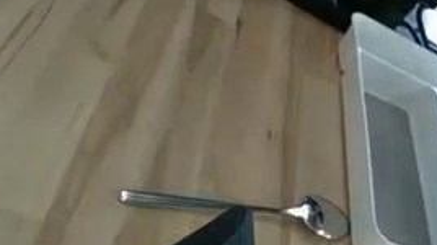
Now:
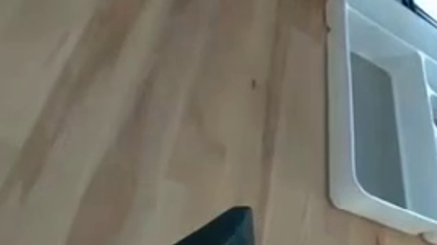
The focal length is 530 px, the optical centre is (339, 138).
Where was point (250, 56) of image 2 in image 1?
[265, 107]
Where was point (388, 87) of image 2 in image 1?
[406, 126]
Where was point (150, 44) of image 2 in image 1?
[166, 104]
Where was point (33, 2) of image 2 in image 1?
[51, 73]
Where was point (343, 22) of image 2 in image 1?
[356, 64]
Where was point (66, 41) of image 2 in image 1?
[83, 109]
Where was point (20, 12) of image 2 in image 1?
[38, 84]
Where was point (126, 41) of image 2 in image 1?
[142, 103]
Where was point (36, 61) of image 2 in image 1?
[55, 131]
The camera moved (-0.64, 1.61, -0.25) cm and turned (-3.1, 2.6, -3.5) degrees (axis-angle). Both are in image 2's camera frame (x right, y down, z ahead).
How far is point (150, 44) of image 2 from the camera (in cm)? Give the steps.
In image 1: (166, 104)
Lens distortion: small
Corrected for the turn = (166, 104) rotated by (3.1, -2.6, 3.5) degrees = (141, 63)
Parallax in y = 63 - 44 = 19 px
Pixels from centre = 63 - 138 = -75 px
Depth = (focal length * move down - pixels from centre * move ahead) / parallax = (530 * 1.61 - (-75) * (-0.25)) / 19 = (853.3 - 18.75) / 19 = 834.55 / 19 = 43.9 cm
